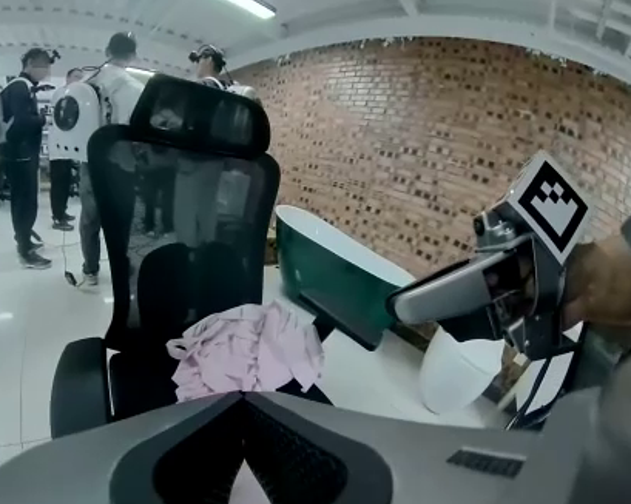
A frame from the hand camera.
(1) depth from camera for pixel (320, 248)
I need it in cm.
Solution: 164.1 cm
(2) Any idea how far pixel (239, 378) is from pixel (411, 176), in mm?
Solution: 2059 mm
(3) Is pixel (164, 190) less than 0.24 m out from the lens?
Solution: no
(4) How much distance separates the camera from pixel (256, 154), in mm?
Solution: 614 mm
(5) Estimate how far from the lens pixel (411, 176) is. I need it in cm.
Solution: 201.5 cm
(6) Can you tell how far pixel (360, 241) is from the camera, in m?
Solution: 2.352 m
